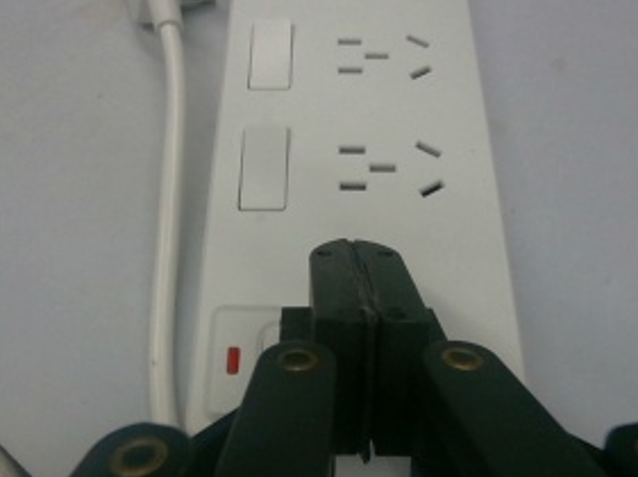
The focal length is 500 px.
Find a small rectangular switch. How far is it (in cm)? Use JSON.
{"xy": [271, 71], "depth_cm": 16.3}
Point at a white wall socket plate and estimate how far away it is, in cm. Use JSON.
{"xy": [353, 160], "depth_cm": 15.0}
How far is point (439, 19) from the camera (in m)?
0.17
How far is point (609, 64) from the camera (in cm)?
19.5
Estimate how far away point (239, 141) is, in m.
0.15
